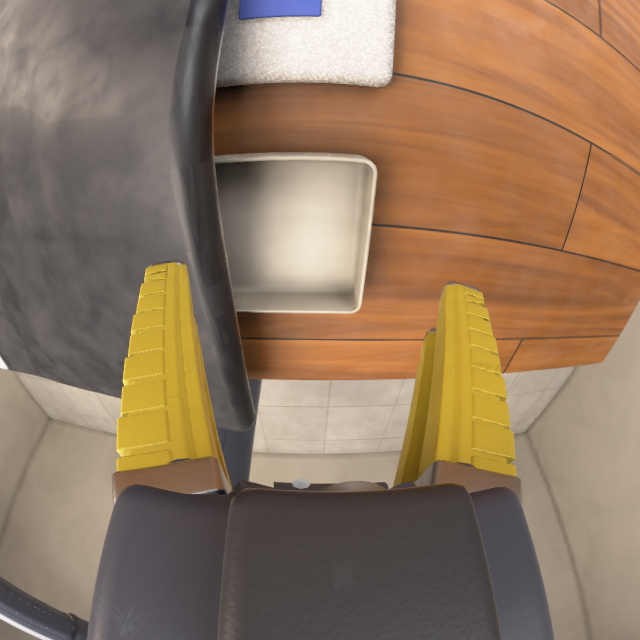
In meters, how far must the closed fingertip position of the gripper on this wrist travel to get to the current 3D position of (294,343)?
0.18

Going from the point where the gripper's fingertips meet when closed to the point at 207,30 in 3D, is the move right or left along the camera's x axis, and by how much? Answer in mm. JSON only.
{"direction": "left", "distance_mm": 60}

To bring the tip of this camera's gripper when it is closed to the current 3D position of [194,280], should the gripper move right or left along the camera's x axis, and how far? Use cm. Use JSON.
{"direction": "left", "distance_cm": 8.0}

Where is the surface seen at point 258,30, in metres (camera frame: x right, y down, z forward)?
(-0.041, -0.193, 0.128)

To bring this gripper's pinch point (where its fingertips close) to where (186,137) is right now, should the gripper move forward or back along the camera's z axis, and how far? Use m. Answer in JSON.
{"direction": "back", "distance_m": 0.022}

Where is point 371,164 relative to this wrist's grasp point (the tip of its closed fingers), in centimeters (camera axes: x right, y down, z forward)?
(3.7, -9.8, 3.4)

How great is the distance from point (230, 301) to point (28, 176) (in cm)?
20.7

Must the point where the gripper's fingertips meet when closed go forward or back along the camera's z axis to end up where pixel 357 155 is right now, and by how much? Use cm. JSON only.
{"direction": "forward", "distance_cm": 5.0}

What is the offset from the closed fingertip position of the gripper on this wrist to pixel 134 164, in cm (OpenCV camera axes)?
(-10.4, -8.2, -1.6)

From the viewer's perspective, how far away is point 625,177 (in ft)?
0.61

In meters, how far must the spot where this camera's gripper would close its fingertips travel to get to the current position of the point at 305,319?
0.16

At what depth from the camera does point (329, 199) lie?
0.23 meters

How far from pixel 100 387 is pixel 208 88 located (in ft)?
1.18

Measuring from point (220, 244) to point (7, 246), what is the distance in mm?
256

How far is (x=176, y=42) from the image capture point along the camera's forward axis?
98 millimetres

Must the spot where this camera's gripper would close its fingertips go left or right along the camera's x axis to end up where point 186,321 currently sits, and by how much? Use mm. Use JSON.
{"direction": "left", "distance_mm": 43}

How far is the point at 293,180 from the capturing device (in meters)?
0.22

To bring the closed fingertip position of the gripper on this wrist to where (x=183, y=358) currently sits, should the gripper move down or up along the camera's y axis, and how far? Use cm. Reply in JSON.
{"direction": "down", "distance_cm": 1.9}

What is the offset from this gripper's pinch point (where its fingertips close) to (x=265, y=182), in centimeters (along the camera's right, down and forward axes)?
(-4.1, -10.2, 6.9)

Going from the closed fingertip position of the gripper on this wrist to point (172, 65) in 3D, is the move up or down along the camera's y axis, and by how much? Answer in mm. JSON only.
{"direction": "up", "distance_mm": 129}
